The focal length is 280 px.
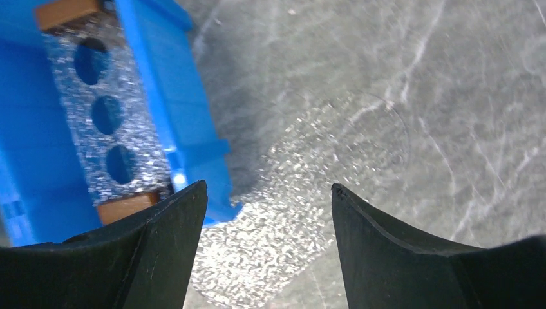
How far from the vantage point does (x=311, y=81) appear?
284 mm

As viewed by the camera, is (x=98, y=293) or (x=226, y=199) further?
(x=226, y=199)

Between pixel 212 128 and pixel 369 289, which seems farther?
pixel 212 128

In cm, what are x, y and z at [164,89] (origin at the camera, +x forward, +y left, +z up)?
(20.0, 8.1, 4.6)

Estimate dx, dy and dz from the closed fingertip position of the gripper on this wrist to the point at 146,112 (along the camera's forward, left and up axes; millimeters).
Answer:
(87, 106, 53)

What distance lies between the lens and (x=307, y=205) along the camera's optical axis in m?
0.30

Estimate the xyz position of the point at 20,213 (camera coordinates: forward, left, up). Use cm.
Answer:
(21.7, 20.3, -4.7)

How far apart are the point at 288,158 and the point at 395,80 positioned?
5.18 inches

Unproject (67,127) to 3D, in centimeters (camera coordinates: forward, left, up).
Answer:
(26.4, 20.1, 2.5)

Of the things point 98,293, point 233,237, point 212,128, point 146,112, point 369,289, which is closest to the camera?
point 98,293

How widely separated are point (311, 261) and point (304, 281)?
2.6cm

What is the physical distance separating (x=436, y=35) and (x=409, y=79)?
0.154 ft

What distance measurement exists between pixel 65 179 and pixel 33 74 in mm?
99

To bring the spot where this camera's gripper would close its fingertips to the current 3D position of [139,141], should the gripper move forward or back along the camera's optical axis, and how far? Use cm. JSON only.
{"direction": "forward", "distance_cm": 9.2}

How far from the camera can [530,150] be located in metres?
0.26

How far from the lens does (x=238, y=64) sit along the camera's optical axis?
0.959 ft

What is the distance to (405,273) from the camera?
0.06 metres

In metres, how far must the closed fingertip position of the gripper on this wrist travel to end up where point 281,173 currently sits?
0.15

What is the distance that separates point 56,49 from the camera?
0.24 metres

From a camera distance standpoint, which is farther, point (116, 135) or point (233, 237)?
point (233, 237)

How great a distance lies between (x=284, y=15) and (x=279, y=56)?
4.1 centimetres

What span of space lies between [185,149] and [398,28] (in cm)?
22.7

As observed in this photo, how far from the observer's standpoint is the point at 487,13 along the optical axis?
0.26 meters

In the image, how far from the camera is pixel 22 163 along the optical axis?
0.732ft

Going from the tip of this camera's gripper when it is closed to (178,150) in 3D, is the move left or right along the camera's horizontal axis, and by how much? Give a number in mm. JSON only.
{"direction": "left", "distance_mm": 64}

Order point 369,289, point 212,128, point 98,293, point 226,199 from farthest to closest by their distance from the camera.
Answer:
point 212,128
point 226,199
point 369,289
point 98,293

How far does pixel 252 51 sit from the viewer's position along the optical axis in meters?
0.29
